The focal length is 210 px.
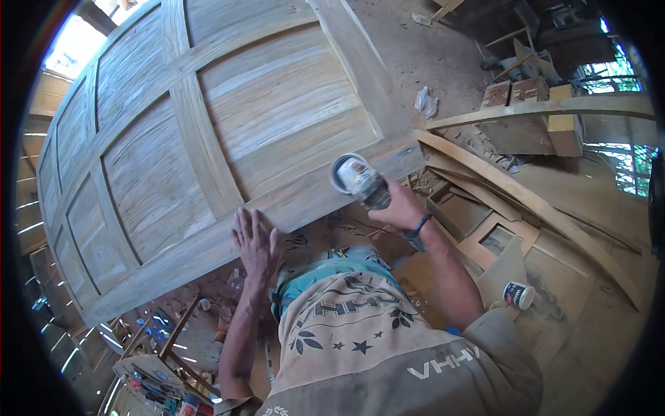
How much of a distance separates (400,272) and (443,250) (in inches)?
50.29

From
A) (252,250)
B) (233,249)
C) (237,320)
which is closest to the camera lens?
(237,320)

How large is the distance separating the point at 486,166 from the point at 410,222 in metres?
1.00

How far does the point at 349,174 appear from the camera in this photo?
0.43 m

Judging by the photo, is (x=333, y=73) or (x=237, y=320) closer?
(x=237, y=320)

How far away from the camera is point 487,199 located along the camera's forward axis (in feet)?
4.45

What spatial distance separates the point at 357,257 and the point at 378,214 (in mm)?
214

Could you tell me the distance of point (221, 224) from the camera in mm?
469

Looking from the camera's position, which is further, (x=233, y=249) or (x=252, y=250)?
(x=233, y=249)

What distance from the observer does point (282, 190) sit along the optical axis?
496 mm

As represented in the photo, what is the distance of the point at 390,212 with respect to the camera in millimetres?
415

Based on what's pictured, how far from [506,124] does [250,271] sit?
77.79 inches

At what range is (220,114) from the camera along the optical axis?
43.5 cm

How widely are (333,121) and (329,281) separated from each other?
0.38 metres

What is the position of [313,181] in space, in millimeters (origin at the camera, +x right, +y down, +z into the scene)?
(-69, -57, 511)

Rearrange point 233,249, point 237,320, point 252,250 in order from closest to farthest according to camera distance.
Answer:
point 237,320 → point 252,250 → point 233,249

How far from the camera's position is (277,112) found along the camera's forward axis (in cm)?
47.1

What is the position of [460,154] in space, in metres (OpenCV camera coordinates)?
(0.790, -0.333, 1.228)

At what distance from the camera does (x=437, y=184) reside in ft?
5.32

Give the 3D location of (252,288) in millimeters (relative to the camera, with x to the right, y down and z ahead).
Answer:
(-194, 182, 410)

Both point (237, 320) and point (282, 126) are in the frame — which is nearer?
point (237, 320)

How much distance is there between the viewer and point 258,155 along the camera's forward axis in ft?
1.58

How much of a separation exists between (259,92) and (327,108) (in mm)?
180
